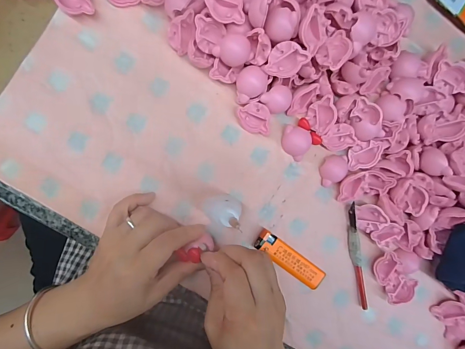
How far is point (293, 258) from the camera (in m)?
0.298
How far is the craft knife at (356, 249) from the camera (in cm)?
31.2
